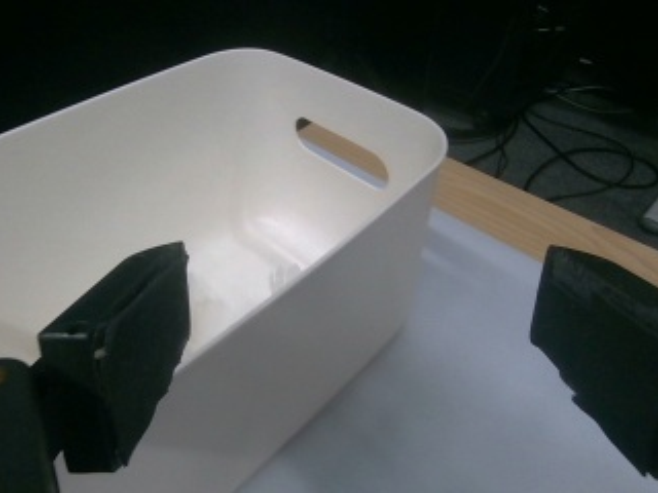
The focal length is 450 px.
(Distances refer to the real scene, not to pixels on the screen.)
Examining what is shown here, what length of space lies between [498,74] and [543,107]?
41.9cm

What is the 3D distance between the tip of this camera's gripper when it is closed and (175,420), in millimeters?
85

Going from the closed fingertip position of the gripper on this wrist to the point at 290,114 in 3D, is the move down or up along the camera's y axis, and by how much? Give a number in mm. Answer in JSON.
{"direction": "up", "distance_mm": 96}

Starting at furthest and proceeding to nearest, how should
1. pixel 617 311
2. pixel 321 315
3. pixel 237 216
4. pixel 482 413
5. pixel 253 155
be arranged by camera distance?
1. pixel 237 216
2. pixel 253 155
3. pixel 482 413
4. pixel 321 315
5. pixel 617 311

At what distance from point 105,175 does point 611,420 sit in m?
0.284

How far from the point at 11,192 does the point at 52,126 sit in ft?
0.142

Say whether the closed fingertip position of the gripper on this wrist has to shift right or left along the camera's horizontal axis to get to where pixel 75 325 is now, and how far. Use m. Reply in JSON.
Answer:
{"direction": "left", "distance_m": 0.042}

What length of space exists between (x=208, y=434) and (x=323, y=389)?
0.278ft

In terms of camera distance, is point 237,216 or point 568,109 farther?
point 568,109

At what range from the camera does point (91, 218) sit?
0.283 metres

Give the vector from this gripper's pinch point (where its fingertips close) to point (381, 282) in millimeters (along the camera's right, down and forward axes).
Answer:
(20, 11, 109)

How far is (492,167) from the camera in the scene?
1.451 metres

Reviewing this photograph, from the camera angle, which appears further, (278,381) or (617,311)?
(278,381)

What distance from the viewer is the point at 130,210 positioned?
0.301 metres

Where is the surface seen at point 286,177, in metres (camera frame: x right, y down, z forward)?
(-0.032, -0.052, 0.335)

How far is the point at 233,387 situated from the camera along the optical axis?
16.4 centimetres

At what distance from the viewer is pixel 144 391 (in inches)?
2.94

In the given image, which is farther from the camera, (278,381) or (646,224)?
(646,224)

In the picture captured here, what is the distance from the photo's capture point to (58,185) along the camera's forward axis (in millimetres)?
258

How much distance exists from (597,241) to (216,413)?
0.361m

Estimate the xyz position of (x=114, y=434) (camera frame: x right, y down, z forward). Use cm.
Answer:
(-3.2, 2.8, 6.6)

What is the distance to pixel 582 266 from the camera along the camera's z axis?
8.2cm

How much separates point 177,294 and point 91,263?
25.0 cm

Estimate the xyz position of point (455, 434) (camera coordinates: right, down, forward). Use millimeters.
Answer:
(74, 110, 263)

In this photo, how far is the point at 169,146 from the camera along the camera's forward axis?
299 millimetres

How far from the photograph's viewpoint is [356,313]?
0.219 meters

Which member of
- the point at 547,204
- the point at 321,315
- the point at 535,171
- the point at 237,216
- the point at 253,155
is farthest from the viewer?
the point at 535,171
